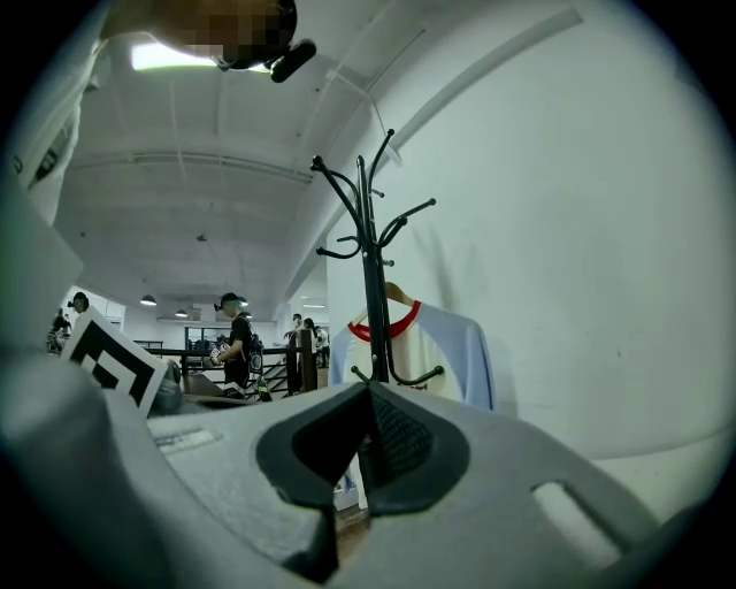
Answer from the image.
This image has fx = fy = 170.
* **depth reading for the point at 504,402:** 371 mm
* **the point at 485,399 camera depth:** 291 mm
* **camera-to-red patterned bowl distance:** not in frame
